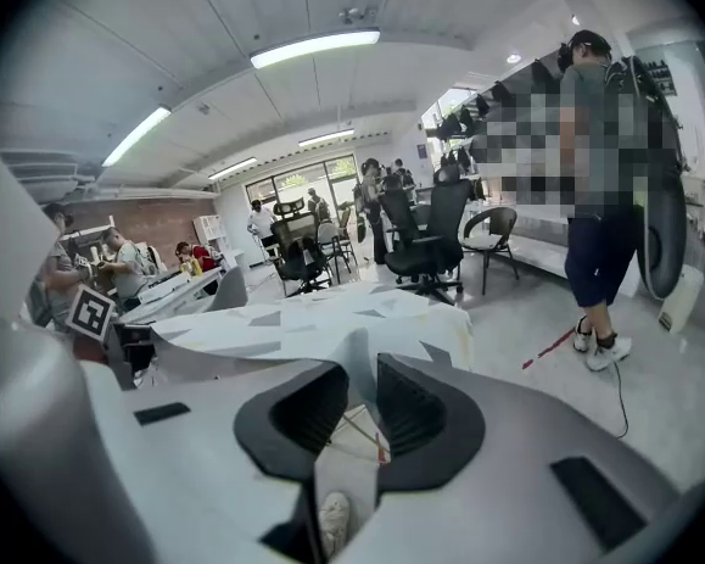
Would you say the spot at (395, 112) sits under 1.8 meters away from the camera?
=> No.
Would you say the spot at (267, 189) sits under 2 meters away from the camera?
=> No.
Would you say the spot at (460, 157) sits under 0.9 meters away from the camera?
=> No.
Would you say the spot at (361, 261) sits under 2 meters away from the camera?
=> No.
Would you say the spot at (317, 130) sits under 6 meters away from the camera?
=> Yes.
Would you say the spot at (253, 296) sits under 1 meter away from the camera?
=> No.
